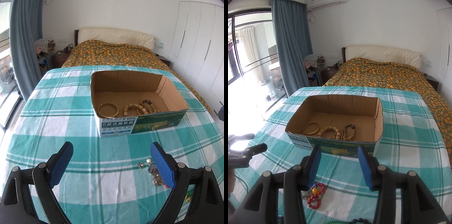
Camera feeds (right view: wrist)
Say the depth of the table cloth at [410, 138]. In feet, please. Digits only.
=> 1.0
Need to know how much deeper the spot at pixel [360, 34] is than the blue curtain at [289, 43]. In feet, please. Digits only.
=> 1.3
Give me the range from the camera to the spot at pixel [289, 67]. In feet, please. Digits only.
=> 5.1
